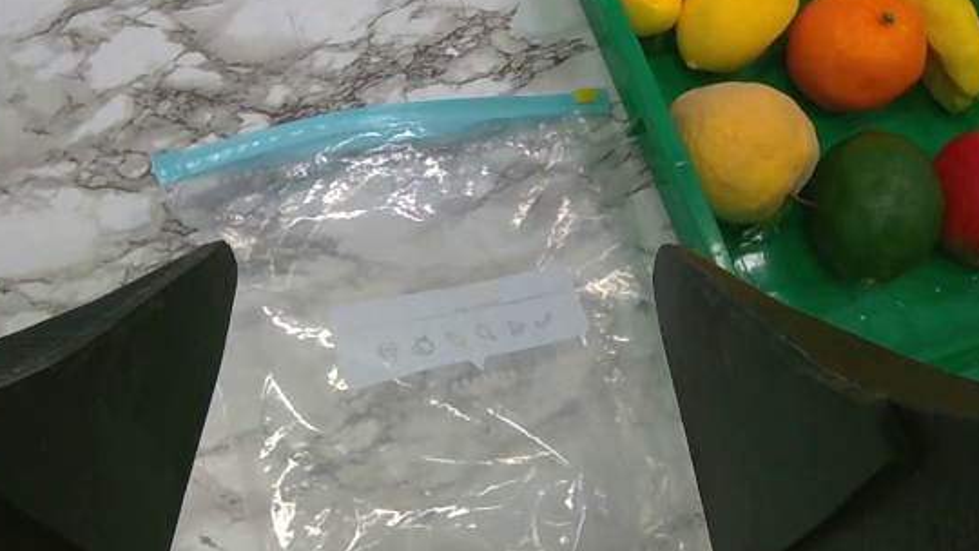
For the dark green fruit near (874, 198) to get to the light blue zipper near (358, 129), it must be dragged across the image to the left.
The bag near (452, 397), compared to the dark green fruit near (874, 198), appears on the left side in the image.
For the bag near (452, 397) versus the light blue zipper near (358, 129) in the camera frame, the vertical direction is down.
In this shot, the vertical image direction of the dark green fruit near (874, 198) with respect to the bag near (452, 397) is up.
